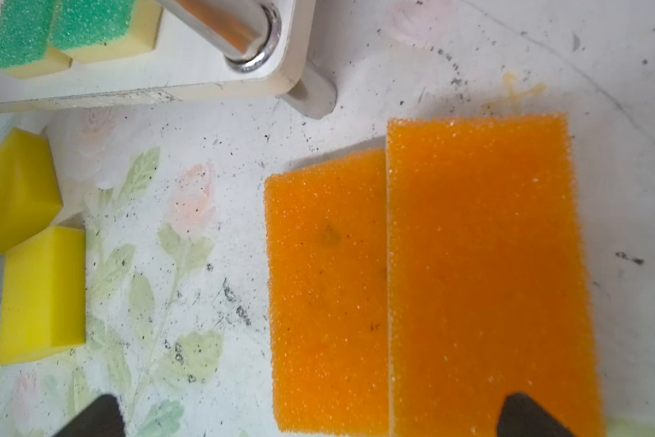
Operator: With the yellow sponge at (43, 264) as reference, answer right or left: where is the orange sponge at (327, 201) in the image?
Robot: Right
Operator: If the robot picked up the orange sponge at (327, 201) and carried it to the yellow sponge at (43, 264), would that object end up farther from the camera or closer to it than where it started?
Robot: Farther
